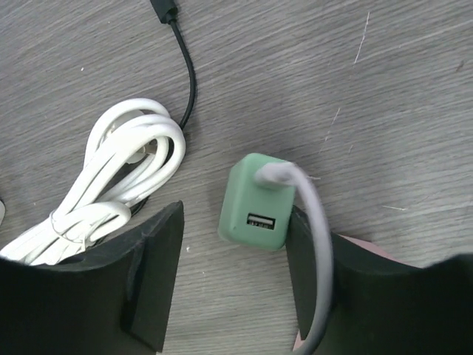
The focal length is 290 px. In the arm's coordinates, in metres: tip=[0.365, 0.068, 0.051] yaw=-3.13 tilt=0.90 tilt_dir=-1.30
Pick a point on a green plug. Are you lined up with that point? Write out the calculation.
Green plug: at (255, 214)
Where the gripper would land if it went straight down: (232, 212)
Offset right in the image ≈ 0.019 m
Offset up in the image ≈ 0.003 m
Image right, in the arm's axes = (cos(yaw), sin(yaw)) = (cos(-3.13), sin(-3.13)) = (-1.000, -0.012)
Image up, in the arm's axes = (-sin(yaw), cos(yaw)) = (0.012, -1.000)
Move = offset right × image right + offset up × image up = 0.019 × (-1.000, -0.012) + 0.003 × (0.012, -1.000) = (-0.019, -0.003) m
New position = tip + move = (0.365, 0.068) + (-0.019, -0.003) = (0.346, 0.065) m
Length of the move = √((-0.019)² + (-0.003)²) = 0.019 m
Lined up (within 0.02 m)? 0.019 < 0.02, so yes
